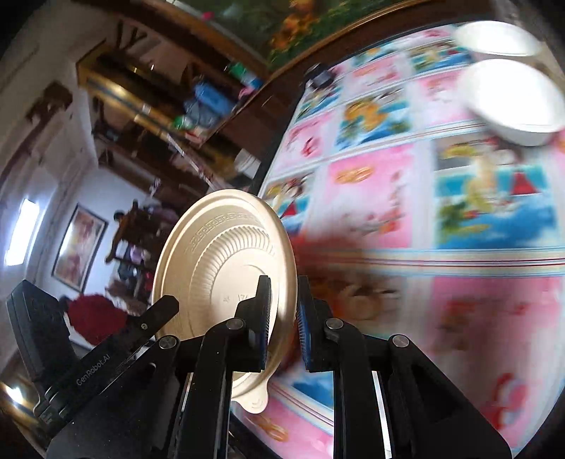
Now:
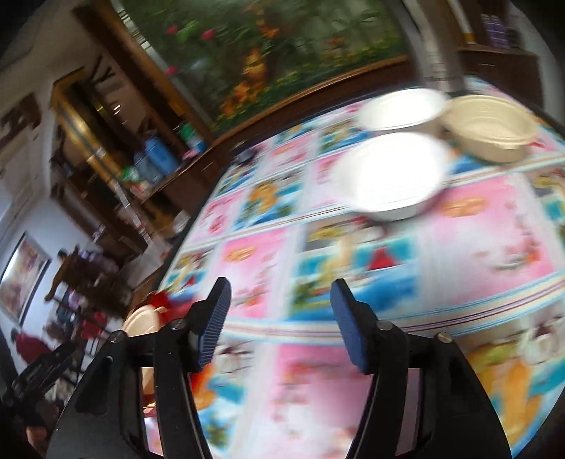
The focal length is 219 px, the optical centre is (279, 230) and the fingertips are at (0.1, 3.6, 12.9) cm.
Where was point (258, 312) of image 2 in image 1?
[399, 240]
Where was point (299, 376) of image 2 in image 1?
[460, 317]
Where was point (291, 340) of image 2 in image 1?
[448, 272]
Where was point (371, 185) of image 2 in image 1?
[499, 105]
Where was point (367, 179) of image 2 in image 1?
[489, 100]
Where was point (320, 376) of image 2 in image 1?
[484, 315]
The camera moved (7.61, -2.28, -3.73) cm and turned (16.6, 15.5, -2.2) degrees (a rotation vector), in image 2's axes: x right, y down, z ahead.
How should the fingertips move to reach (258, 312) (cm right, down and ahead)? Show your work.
Same point in image 1: (399, 240)
Lens distortion: too large to triangulate
Depth by eye ≈ 21.5 cm
Right of the camera ≈ -2.1 cm
Down from the camera ≈ 8.4 cm
From the fingertips = (right, down, depth) − fingertips = (-2.1, 8.4, 21.5) − (0.1, 3.6, 12.9) = (-2.2, 4.8, 8.6) cm
Between the fingers? no
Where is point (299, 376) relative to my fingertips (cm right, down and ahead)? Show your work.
Same point in image 1: (460, 317)
Lens distortion: too large to triangulate
Depth by eye ≈ 14.6 cm
Right of the camera ≈ 1.6 cm
Down from the camera ≈ 11.7 cm
From the fingertips = (right, down, depth) − fingertips = (1.6, 11.7, 14.6) − (0.1, 3.6, 12.9) = (1.5, 8.1, 1.7) cm
Between the fingers? no
